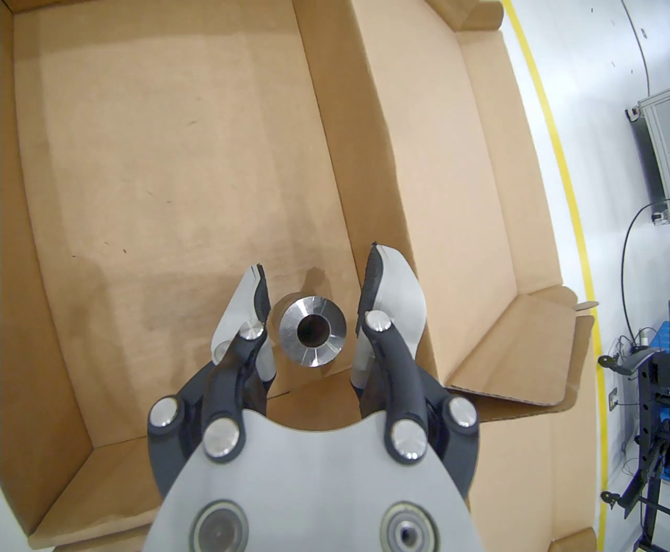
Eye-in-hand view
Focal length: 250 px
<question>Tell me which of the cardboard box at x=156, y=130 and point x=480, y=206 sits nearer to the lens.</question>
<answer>the cardboard box at x=156, y=130</answer>
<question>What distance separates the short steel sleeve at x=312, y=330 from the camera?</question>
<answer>14.2 cm</answer>
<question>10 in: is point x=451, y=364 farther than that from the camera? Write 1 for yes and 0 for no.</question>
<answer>0</answer>
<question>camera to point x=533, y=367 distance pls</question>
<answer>14.8 cm</answer>
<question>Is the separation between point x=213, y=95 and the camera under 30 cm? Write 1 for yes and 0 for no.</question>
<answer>1</answer>
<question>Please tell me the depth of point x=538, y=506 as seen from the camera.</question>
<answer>23.3 cm</answer>
